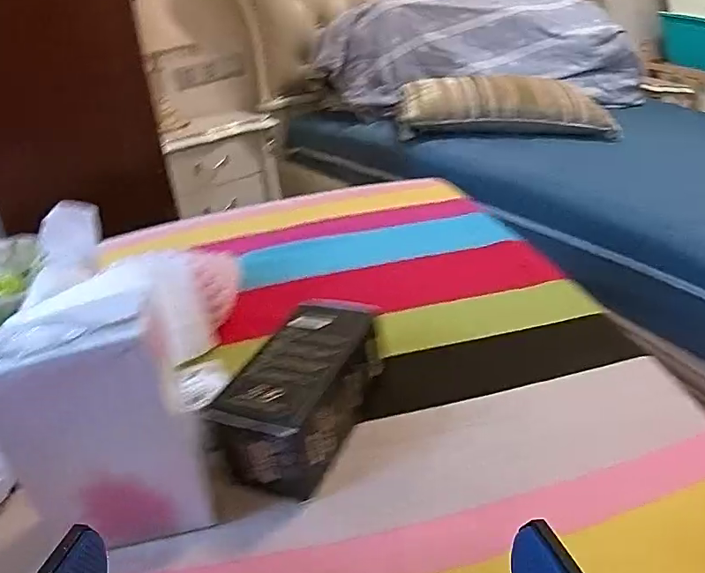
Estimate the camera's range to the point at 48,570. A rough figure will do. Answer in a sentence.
The distance between the lens and the point at 48,570 is 3 in.
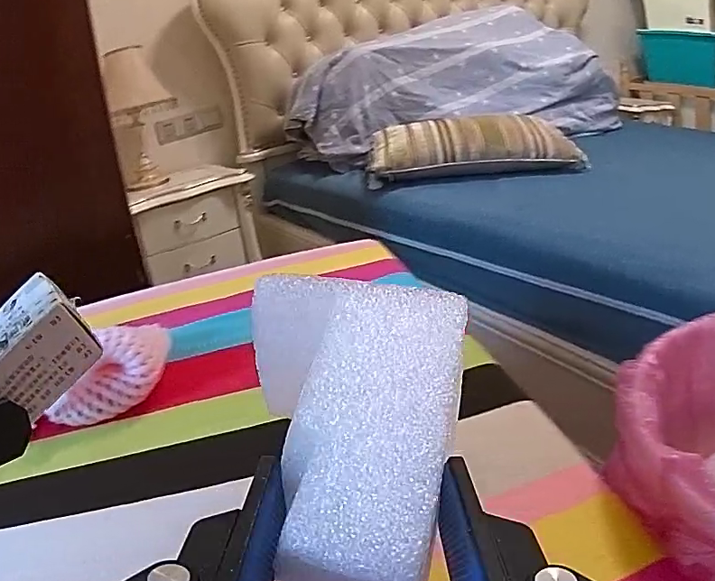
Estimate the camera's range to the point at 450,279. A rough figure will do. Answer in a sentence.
The distance between the lens and the point at 450,279 is 46 in.
